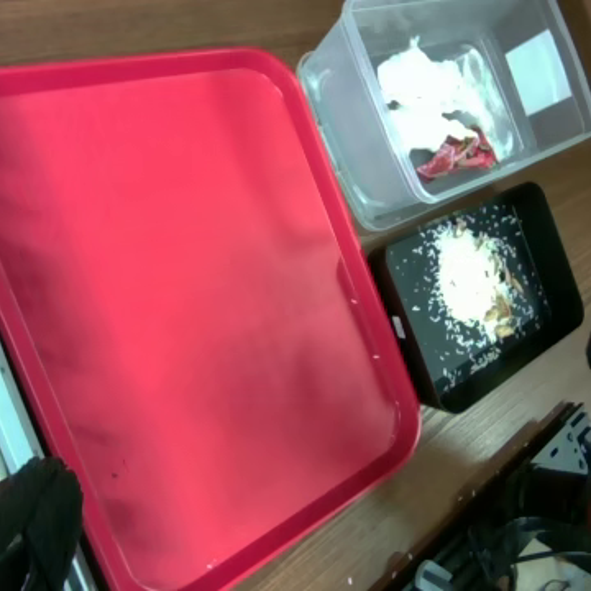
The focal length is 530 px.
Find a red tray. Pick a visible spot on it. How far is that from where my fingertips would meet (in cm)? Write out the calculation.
Where the fingertips would meet: pixel (330, 486), depth ≈ 9.5 cm
Red tray: pixel (135, 178), depth ≈ 41.4 cm
Ahead = object depth - fingertip depth = 41.4 - 9.5 = 31.9 cm
Right of the fingertips ≈ -15.5 cm
Down from the fingertips ≈ -12.7 cm
Straight-line distance = √(ahead² + right² + down²) = √(31.9² + (-15.5)² + (-12.7)²) = 37.7 cm
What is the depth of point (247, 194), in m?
0.462
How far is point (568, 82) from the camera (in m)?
0.599
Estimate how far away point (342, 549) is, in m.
0.464
